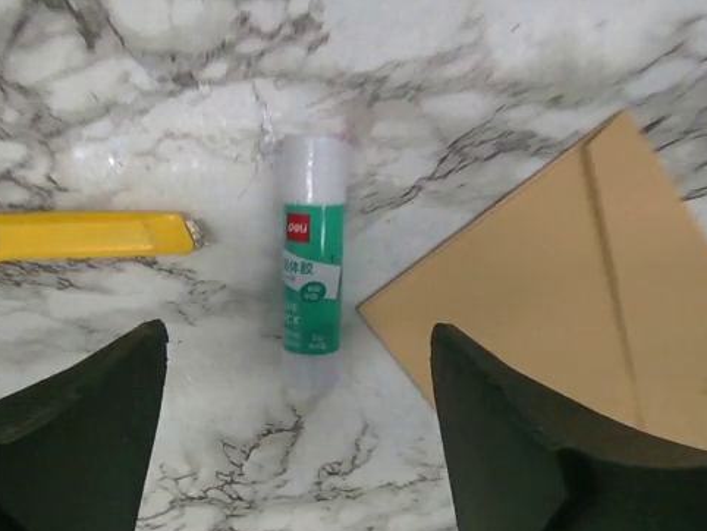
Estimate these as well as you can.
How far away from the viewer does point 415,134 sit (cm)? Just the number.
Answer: 19.0
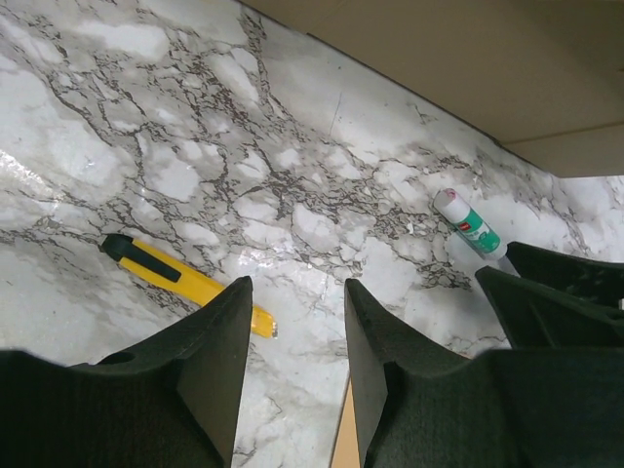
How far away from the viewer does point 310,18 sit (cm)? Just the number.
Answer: 21.2
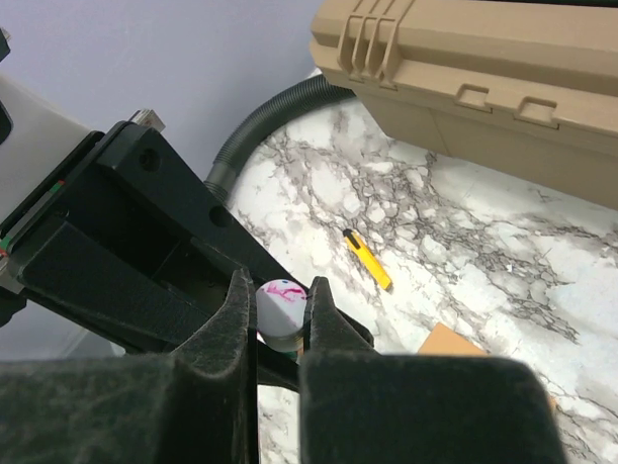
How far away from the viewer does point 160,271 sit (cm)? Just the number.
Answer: 16.3
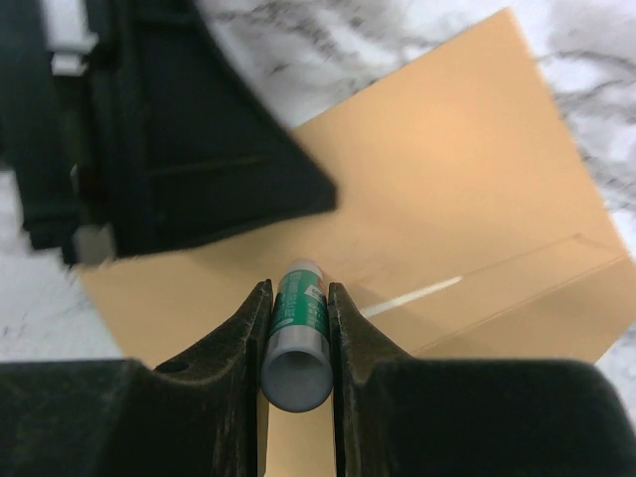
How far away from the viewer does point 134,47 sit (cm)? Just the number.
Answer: 9.7
